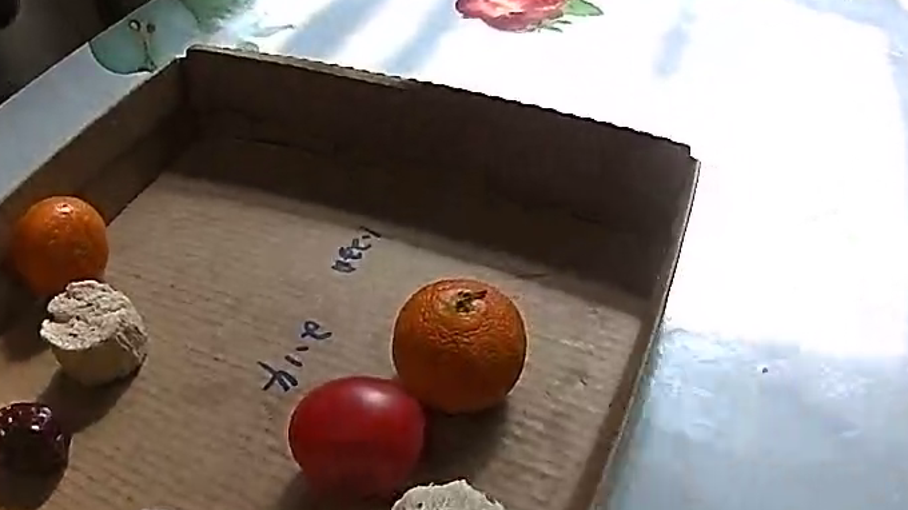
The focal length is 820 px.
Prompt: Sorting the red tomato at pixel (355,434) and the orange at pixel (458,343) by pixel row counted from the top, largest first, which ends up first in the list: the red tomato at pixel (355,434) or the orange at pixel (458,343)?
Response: the red tomato

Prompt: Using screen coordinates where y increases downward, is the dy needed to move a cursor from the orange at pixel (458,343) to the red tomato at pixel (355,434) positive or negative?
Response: positive

